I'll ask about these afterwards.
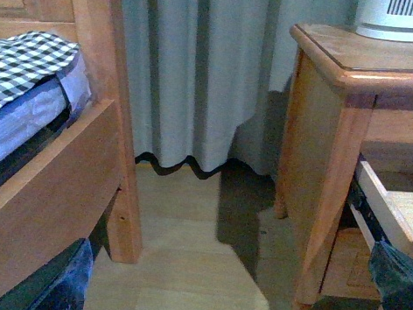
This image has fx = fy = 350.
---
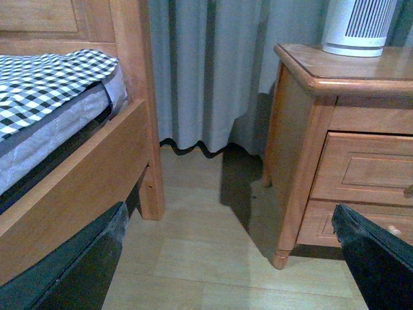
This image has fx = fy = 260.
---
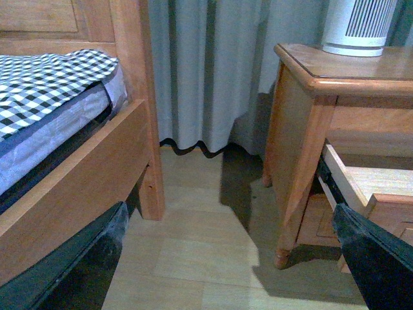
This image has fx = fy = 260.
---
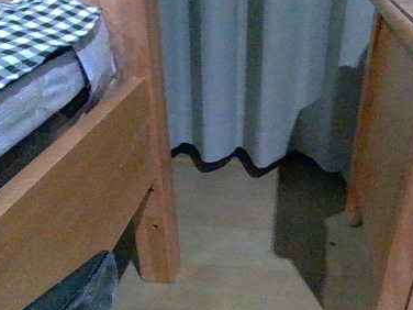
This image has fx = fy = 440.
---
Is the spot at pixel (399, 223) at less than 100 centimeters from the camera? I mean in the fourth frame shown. yes
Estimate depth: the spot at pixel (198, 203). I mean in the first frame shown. 100.3 centimeters from the camera.
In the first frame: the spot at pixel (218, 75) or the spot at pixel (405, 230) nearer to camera Going with the spot at pixel (405, 230).
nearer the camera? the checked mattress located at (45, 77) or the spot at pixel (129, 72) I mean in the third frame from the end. The checked mattress located at (45, 77) sits closer.
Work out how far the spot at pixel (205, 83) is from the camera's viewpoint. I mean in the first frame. It's 97.1 centimeters away.
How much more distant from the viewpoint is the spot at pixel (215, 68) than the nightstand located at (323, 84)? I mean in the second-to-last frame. The gap is 51.2 centimeters.
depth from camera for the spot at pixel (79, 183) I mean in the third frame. Depth: 34.2 centimeters.
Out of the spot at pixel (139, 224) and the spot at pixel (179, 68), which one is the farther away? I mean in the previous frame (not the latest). Probably the spot at pixel (179, 68).
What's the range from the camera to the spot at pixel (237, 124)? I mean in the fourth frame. 110.0 centimeters from the camera.
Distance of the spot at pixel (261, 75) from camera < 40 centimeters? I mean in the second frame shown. no
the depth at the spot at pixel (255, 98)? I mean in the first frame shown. Approximately 102.3 centimeters.
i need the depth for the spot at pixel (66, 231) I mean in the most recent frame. About 40.4 centimeters from the camera.
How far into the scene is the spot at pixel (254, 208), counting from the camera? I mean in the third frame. It's about 84.3 centimeters away.
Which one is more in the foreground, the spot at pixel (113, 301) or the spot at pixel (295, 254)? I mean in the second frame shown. The spot at pixel (113, 301).
